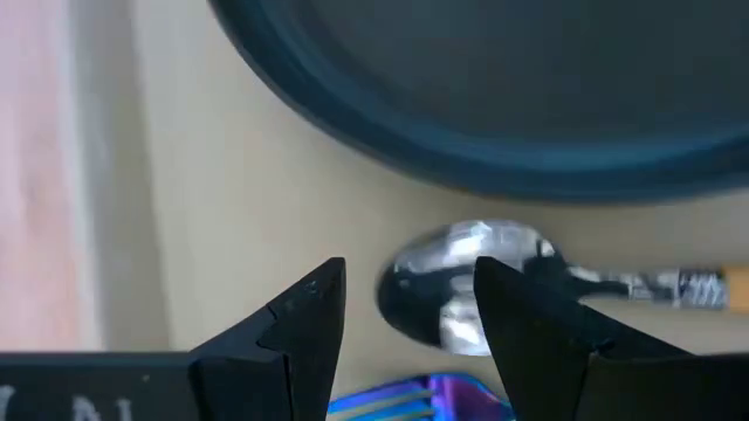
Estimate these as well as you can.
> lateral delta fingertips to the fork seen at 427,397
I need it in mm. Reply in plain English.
Relative to the jaws, the side-to-side position of the fork seen at 427,397 is 8 mm to the right.
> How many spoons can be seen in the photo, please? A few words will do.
Just one spoon
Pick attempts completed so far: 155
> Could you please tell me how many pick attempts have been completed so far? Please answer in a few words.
155 pick attempts
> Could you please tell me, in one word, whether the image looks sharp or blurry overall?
Blurry
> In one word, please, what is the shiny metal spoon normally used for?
Eating
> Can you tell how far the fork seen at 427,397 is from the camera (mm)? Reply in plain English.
Measured from the camera, the fork seen at 427,397 is 133 mm away.
